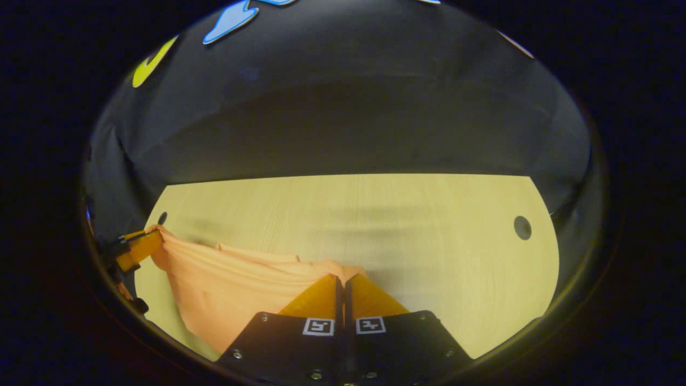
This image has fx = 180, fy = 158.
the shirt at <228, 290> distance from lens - 0.176 meters.
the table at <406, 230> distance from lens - 0.238 meters.
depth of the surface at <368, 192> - 0.298 meters.
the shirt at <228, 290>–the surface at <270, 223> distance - 0.148 meters.
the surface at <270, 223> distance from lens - 0.273 meters.
